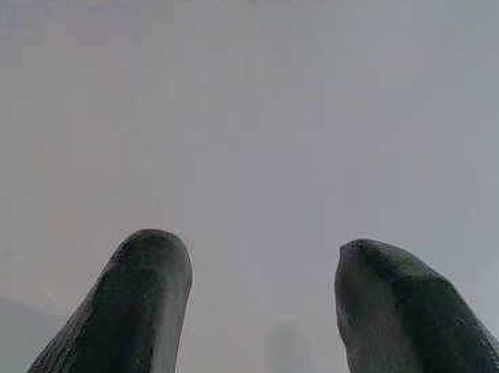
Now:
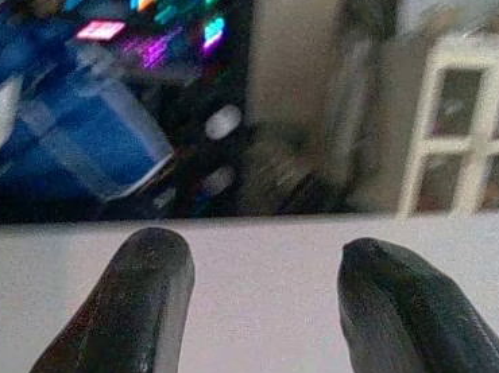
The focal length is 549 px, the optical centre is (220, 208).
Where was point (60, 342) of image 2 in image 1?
on the gripper
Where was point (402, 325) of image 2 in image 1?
on the gripper
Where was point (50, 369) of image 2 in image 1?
on the gripper
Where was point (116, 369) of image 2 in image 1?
on the gripper
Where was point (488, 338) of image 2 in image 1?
on the gripper
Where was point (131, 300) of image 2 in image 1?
on the gripper
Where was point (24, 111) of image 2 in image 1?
out of view
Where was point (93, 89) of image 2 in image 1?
out of view
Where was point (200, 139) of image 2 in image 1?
out of view
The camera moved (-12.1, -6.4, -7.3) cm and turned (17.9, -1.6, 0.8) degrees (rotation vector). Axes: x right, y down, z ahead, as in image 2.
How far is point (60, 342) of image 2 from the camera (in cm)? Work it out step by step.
Same point in image 1: it moves with the camera, so can't triangulate
Depth by eye: about 7.0 cm
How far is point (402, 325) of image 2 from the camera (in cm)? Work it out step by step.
Same point in image 1: it moves with the camera, so can't triangulate
Depth by eye: about 7.2 cm
